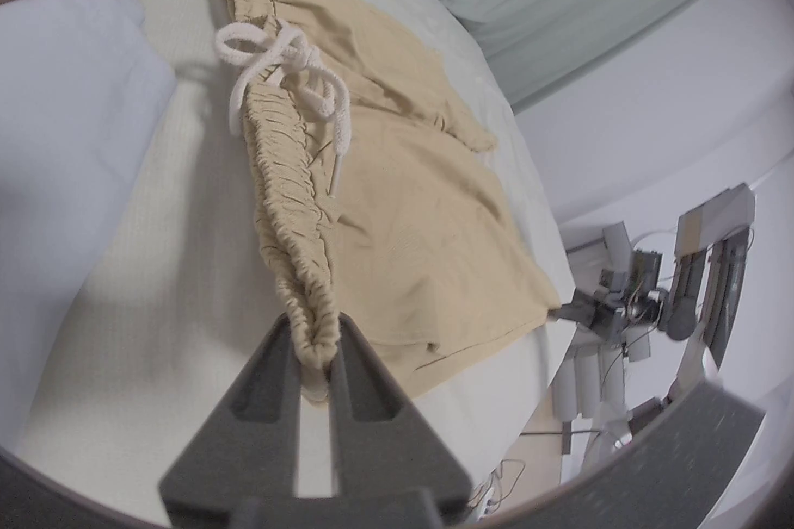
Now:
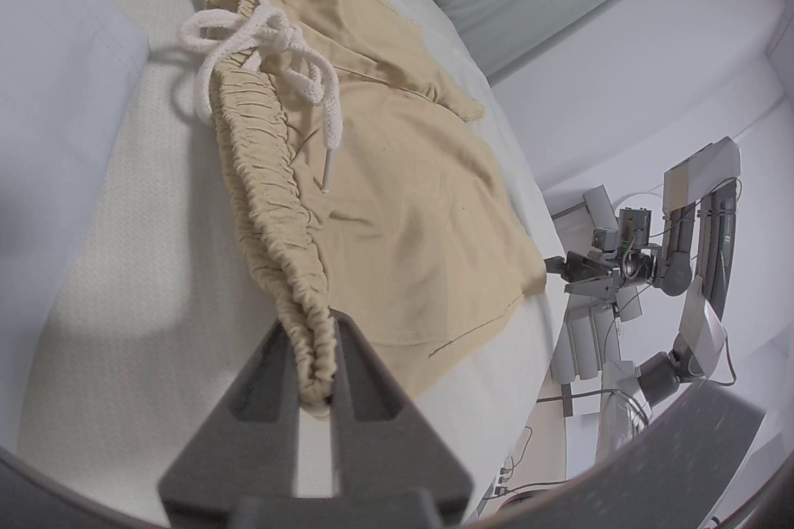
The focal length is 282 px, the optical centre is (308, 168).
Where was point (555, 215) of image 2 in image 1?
[570, 250]
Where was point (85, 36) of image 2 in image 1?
[122, 72]
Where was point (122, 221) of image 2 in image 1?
[143, 226]
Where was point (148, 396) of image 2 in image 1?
[146, 365]
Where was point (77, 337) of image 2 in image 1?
[97, 312]
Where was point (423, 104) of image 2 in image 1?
[429, 132]
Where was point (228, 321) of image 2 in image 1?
[219, 315]
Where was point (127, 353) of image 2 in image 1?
[134, 329]
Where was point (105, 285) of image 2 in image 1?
[124, 275]
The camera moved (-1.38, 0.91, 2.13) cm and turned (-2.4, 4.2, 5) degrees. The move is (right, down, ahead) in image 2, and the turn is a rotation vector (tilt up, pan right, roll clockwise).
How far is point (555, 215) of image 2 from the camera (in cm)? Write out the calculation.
In image 1: (570, 250)
Lens distortion: too large to triangulate
Depth by eye: about 182.4 cm
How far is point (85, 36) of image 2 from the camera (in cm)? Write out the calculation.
In image 1: (122, 72)
Lens distortion: too large to triangulate
Depth by eye: about 8.5 cm
